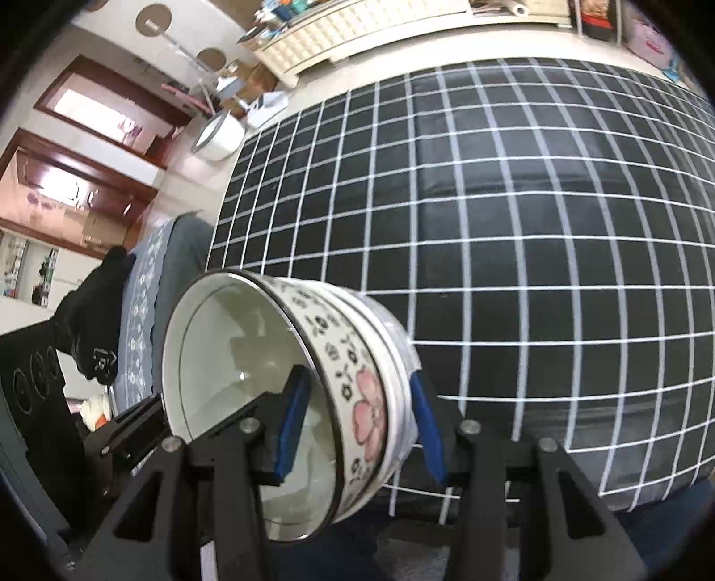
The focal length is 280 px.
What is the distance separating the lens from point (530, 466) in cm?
5.9

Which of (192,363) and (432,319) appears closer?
(192,363)

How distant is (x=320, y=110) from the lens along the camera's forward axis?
0.374 m

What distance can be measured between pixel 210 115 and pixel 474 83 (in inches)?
80.77

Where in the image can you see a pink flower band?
[357, 393]

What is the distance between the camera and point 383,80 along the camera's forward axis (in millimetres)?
327

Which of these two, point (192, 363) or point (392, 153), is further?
point (392, 153)

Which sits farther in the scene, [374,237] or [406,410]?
[374,237]

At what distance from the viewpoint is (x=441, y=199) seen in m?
0.252

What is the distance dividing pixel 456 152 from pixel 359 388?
0.901ft

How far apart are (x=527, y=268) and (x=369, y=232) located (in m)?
0.163

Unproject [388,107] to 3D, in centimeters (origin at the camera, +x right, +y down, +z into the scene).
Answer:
(4.1, -27.5, 30.9)

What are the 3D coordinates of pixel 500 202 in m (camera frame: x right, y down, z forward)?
(0.135, -0.097, 0.223)

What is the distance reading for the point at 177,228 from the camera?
588mm

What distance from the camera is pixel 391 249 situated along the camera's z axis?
267mm

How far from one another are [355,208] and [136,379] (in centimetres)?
70.6

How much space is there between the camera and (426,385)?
0.103 metres

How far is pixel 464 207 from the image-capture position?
23.9 centimetres
